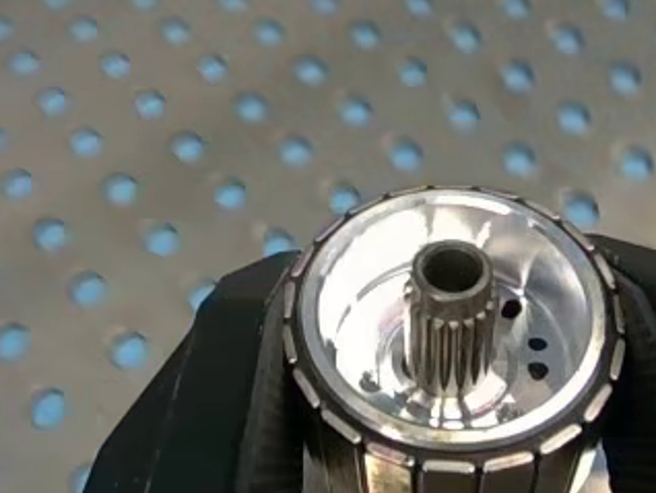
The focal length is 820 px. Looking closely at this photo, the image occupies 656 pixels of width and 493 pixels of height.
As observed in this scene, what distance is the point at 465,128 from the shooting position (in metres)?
0.18

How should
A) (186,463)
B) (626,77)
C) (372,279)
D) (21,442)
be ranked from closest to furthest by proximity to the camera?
1. (186,463)
2. (372,279)
3. (21,442)
4. (626,77)

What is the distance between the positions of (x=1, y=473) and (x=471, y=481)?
9.6 centimetres

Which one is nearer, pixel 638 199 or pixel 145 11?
pixel 638 199

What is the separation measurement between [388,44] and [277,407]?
13.4cm

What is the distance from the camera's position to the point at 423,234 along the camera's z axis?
0.10 metres

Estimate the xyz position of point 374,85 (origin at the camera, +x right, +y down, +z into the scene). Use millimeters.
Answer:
(11, -38, 190)

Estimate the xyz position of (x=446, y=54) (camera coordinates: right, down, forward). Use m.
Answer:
(0.029, -0.047, 0.194)

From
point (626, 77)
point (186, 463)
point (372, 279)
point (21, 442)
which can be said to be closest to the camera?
point (186, 463)

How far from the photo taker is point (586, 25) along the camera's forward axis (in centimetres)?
19.5

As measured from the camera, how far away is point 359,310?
0.303ft

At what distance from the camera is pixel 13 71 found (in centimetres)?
20.1

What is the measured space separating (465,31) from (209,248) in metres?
0.08

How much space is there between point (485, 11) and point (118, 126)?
0.10m

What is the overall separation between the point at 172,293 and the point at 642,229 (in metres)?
0.09

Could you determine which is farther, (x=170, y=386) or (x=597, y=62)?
(x=597, y=62)

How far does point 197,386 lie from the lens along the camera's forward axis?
0.08m

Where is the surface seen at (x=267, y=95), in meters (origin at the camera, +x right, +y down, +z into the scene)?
(-0.014, -0.036, 0.191)

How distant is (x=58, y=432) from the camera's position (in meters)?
0.15

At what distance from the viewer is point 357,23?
0.662 feet

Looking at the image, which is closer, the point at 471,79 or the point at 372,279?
the point at 372,279

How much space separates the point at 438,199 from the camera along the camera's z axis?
0.10m

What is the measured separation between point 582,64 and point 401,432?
0.439 ft
